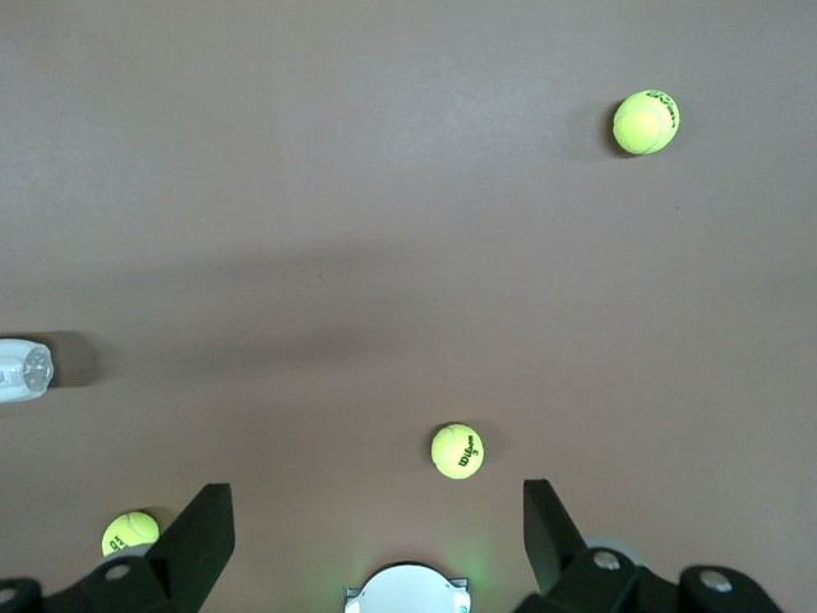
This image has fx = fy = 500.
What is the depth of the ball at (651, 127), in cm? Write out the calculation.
Real size: about 6.5 cm
Opposite edges: (625, 101), (667, 143)
Size in pixels = sqrt((667 - 625)^2 + (143 - 101)^2) = 59 px
Distance from the camera = focal length * real size / size in pixels = 500 * 6.5 / 59 = 55.1 cm
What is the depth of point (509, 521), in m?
0.723
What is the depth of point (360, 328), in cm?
63.6
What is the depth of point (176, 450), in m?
0.679
